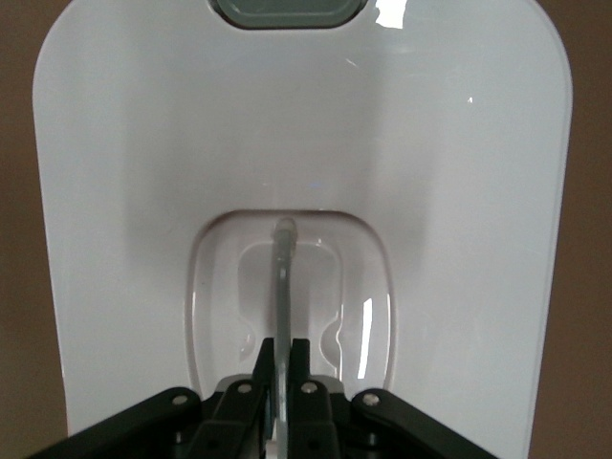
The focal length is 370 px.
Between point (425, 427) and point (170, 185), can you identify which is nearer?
point (425, 427)

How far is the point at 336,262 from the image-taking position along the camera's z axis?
0.17 metres

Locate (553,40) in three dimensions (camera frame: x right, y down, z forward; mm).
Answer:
(96, -76, 145)

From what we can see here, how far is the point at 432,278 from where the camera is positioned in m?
0.17

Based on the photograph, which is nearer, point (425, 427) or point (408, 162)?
point (425, 427)

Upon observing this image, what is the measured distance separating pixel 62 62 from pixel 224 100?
68 mm

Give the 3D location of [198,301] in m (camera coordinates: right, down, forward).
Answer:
(-0.052, 0.032, 0.175)

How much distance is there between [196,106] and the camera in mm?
156

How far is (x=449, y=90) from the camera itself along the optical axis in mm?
150

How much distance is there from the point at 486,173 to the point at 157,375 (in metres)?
0.18

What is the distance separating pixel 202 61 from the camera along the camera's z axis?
0.492ft

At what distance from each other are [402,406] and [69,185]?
0.16 meters

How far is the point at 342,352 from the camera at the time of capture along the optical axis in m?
0.17

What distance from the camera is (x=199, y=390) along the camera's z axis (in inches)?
7.13

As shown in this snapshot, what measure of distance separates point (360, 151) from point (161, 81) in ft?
0.29

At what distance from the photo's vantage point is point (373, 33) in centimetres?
14.4

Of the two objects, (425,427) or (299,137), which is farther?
(299,137)

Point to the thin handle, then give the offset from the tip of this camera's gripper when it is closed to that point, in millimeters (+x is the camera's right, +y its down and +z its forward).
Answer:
(284, 277), offset (0, -43, -4)

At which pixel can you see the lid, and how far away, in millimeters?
(144, 191), 166 millimeters
